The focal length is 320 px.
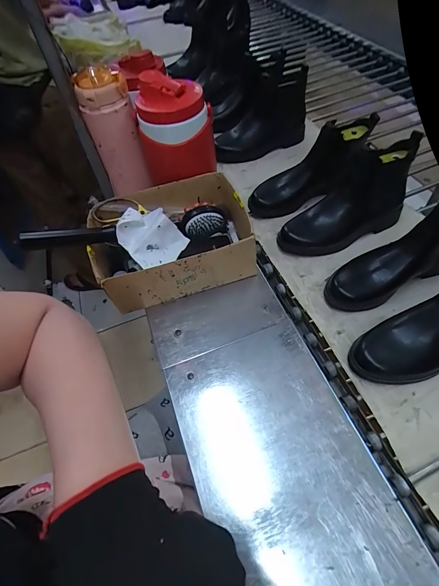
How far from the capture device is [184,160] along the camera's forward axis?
2.191 feet

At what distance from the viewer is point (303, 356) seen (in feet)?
1.632

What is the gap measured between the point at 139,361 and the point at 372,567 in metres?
1.076

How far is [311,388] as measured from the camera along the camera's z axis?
1.535ft

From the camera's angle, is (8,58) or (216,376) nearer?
(216,376)

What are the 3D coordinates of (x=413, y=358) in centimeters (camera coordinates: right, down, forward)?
(29.0, 9.7, 47.3)

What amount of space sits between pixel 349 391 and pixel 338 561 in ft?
0.701

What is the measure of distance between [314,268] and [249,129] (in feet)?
1.451

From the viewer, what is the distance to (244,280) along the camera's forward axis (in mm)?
596

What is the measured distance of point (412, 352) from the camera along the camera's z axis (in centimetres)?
47.4

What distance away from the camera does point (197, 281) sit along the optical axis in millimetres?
556

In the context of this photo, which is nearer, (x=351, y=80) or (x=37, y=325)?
(x=37, y=325)

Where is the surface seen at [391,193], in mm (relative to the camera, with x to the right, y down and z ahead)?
(331, -192, 608)

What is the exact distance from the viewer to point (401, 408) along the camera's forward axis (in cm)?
46.8

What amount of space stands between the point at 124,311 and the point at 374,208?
0.516 meters

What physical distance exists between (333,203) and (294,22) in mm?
1316

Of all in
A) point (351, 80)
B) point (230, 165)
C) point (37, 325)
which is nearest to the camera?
point (37, 325)

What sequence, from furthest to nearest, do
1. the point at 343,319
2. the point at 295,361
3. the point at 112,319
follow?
the point at 112,319 > the point at 343,319 > the point at 295,361

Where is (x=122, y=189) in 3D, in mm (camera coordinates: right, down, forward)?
(-234, -248, 757)

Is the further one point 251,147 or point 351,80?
point 351,80

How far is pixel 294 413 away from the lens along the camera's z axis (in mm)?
451

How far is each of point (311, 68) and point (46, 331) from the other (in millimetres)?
1336

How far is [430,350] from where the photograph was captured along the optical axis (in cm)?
46.8
